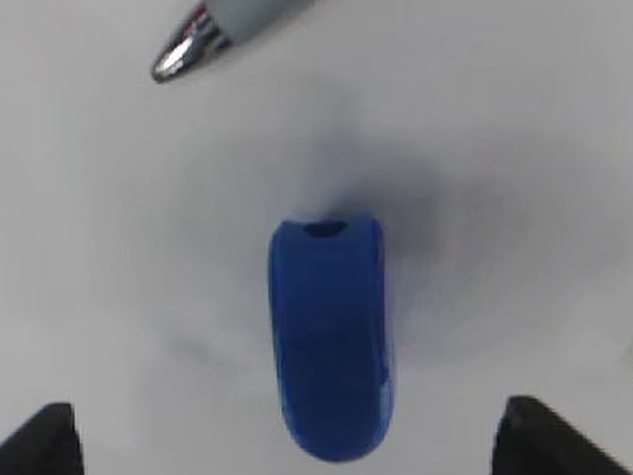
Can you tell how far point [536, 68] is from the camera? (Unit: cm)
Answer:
The depth is 14.7 centimetres.
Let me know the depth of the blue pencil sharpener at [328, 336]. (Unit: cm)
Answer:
13.3 centimetres or so.
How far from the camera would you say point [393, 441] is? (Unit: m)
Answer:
Looks like 0.182 metres.
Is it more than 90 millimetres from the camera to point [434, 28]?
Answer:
Yes.
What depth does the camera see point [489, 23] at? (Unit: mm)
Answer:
Roughly 144 millimetres.
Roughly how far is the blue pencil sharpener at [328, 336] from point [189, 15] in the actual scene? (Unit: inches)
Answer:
Best guess: 2.4 inches.
